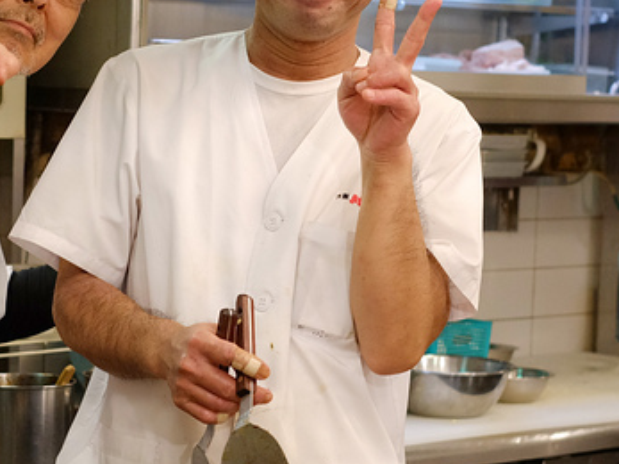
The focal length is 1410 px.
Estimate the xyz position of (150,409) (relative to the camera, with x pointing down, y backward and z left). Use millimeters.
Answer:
(253, -2004, 226)

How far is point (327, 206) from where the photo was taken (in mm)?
2054

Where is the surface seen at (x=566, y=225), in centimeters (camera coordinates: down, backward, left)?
(-2, -456, -83)

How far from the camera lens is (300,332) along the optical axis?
2.01 meters

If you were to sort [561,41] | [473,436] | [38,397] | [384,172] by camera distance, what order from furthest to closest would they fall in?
1. [561,41]
2. [473,436]
3. [38,397]
4. [384,172]

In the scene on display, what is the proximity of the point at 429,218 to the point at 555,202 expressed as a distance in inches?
101

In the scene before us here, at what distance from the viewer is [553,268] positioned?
4.54 meters

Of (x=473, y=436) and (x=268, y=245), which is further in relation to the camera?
(x=473, y=436)

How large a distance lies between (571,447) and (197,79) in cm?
170

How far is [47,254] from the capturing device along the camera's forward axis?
206 centimetres

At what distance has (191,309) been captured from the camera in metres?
2.00

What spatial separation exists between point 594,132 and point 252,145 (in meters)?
2.56

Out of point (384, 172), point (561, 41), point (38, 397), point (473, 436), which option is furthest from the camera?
point (561, 41)

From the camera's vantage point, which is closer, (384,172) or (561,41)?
(384,172)

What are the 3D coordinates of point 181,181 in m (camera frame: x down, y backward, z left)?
(-0.07, -2.04, 0.19)

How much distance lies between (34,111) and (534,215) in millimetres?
1692

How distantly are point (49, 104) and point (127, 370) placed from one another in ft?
5.28

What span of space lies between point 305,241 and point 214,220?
135 mm

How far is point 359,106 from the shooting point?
6.22 ft

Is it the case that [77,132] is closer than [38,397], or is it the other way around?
[77,132]

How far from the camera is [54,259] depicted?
210 cm

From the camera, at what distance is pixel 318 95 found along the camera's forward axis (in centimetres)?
212

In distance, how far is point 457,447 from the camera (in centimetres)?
322
